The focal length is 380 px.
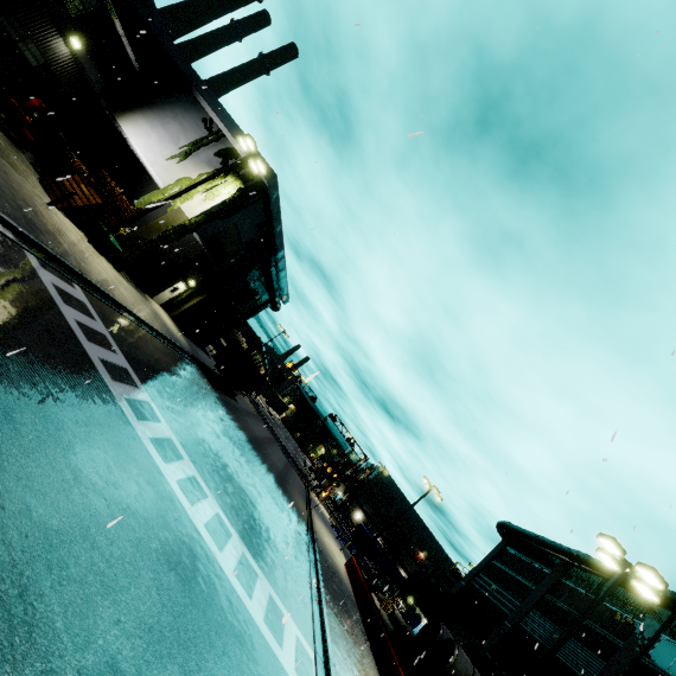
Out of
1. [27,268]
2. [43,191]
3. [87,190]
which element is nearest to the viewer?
[27,268]

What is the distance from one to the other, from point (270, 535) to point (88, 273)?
1305 cm

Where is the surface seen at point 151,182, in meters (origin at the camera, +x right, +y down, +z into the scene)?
(-13.42, -11.19, 27.27)

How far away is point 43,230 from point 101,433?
9.05 metres

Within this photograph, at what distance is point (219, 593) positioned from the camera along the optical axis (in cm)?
846

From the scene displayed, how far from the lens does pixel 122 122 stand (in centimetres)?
2369

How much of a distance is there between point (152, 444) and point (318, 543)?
1876 centimetres

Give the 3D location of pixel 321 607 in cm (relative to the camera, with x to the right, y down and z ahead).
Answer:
(-65, 1075, 1512)

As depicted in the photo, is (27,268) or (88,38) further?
(88,38)

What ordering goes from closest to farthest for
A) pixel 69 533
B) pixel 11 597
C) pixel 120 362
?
pixel 11 597 → pixel 69 533 → pixel 120 362

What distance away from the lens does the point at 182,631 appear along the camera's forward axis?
6.34m

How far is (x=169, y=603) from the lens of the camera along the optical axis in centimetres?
651

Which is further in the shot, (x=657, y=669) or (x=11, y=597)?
(x=657, y=669)

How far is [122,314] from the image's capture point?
17.0 m

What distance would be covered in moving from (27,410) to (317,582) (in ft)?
52.5

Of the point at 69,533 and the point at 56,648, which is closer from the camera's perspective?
the point at 56,648

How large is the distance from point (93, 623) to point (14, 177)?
16.1 meters

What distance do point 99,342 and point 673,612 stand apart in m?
29.2

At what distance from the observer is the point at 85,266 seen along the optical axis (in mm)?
15423

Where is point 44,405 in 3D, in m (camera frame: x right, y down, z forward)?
(-5.34, 1.22, 6.91)

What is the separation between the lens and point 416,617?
31.4m

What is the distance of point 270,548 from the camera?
583 inches

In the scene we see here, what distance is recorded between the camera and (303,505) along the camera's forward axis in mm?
33821
